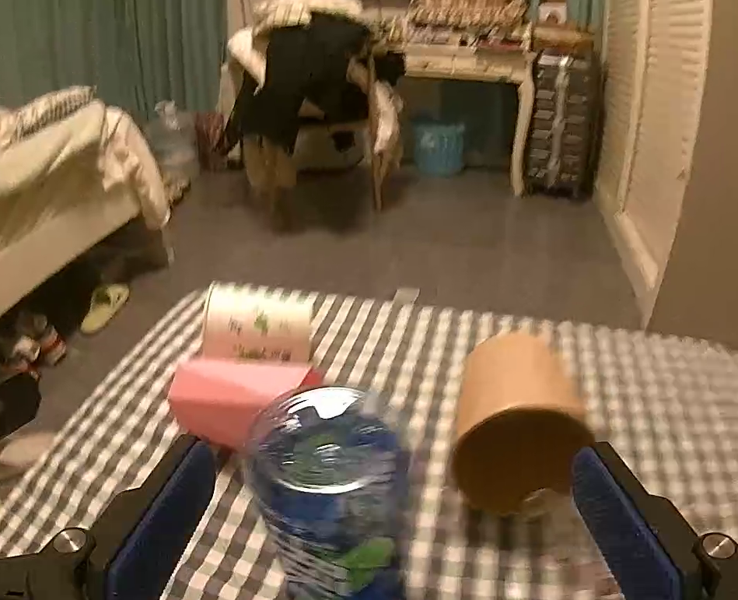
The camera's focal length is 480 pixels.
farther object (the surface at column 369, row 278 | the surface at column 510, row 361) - The surface at column 369, row 278
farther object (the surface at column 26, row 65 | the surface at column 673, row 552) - The surface at column 26, row 65
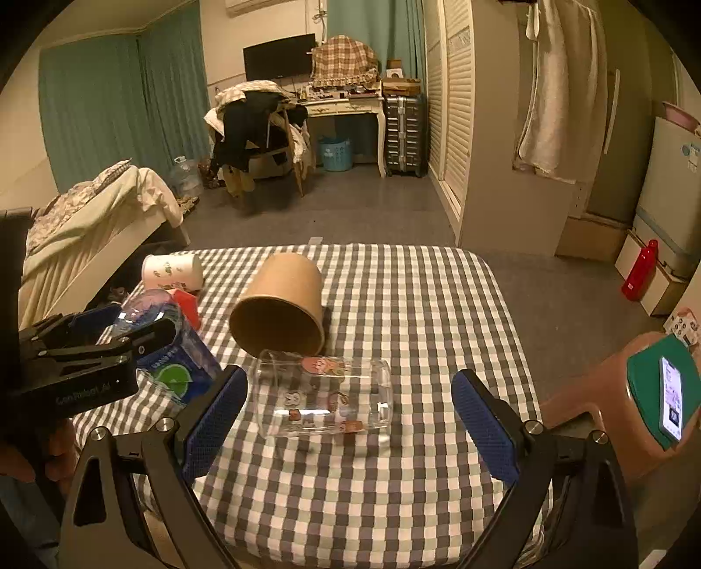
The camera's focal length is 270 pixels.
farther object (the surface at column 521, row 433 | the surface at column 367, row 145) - The surface at column 367, row 145
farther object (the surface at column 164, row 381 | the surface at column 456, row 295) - The surface at column 456, row 295
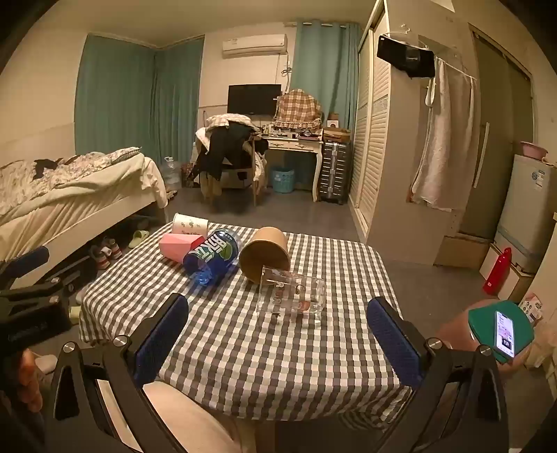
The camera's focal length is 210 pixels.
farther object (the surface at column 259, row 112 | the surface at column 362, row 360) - The surface at column 259, row 112
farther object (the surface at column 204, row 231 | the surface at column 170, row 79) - The surface at column 170, row 79
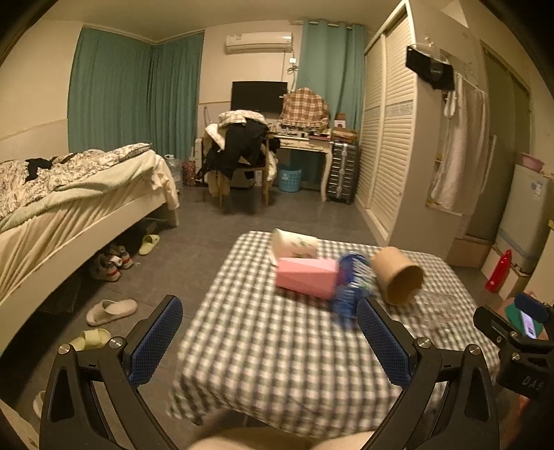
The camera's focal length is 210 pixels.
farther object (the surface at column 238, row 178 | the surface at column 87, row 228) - The surface at column 238, row 178
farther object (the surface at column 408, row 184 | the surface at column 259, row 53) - The surface at column 259, row 53
